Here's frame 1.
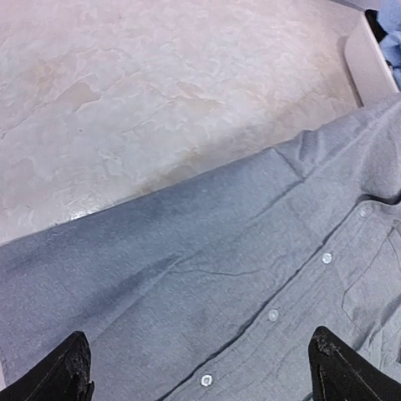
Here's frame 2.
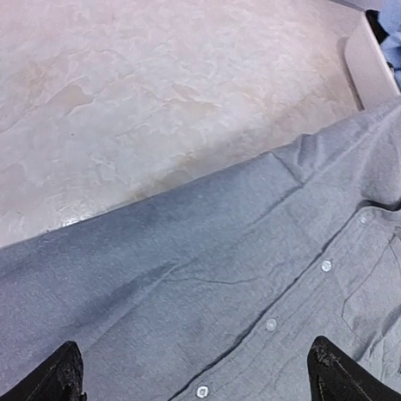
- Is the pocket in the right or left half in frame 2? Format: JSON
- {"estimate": "right"}
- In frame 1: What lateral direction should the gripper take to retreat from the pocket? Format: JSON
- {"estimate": "left"}
